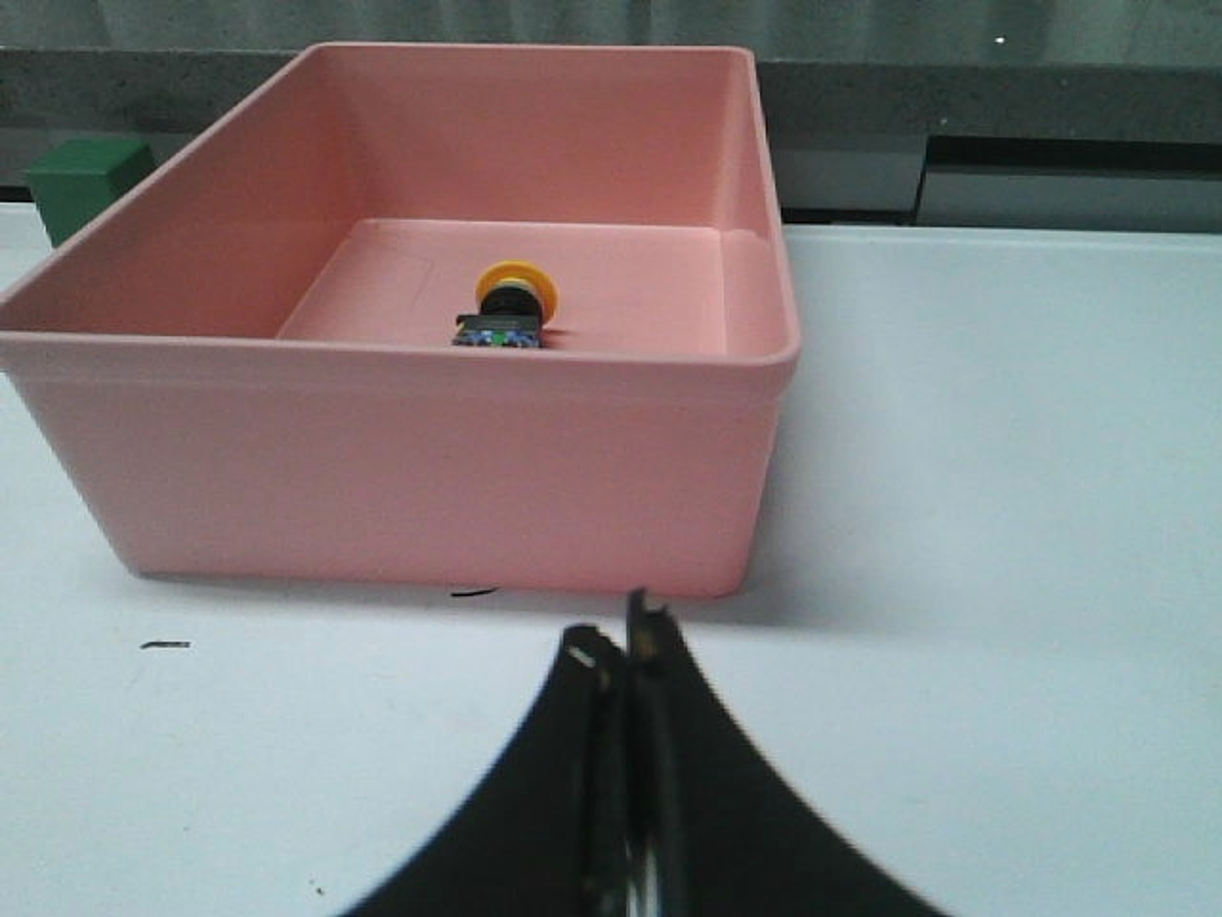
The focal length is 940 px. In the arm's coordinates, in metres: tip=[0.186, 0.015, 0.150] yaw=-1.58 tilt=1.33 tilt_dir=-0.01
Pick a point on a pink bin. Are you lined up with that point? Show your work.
Pink bin: at (400, 478)
Spot straight below the gripper: below the image
Offset right in the image ≈ -0.069 m
Offset up in the image ≈ 0.154 m
Image right, in the arm's axes = (cos(yaw), sin(yaw)) = (cos(-1.58), sin(-1.58)) = (-0.009, -1.000)
Image up, in the arm's axes = (-sin(yaw), cos(yaw)) = (1.000, -0.009)
Move = offset right × image right + offset up × image up = -0.069 × (-0.009, -1.000) + 0.154 × (1.000, -0.009) = (0.155, 0.068) m
Target = tip + move = (0.186, 0.015) + (0.155, 0.068) = (0.341, 0.083) m
Length of the move = √(0.155² + 0.068²) = 0.169 m
Lined up (within 0.02 m)? 0.169 ≥ 0.02, so no
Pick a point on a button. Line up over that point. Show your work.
Button: at (503, 306)
Spot straight below the gripper: below the image
Offset right in the image ≈ -0.053 m
Offset up in the image ≈ 0.303 m
Image right, in the arm's axes = (cos(yaw), sin(yaw)) = (cos(-1.58), sin(-1.58)) = (-0.009, -1.000)
Image up, in the arm's axes = (-sin(yaw), cos(yaw)) = (1.000, -0.009)
Move = offset right × image right + offset up × image up = -0.053 × (-0.009, -1.000) + 0.303 × (1.000, -0.009) = (0.303, 0.050) m
Target = tip + move = (0.186, 0.015) + (0.303, 0.050) = (0.489, 0.065) m
Length of the move = √(0.303² + 0.050²) = 0.307 m
Lined up to begin with (within 0.02 m)? 0.307 ≥ 0.02, so no
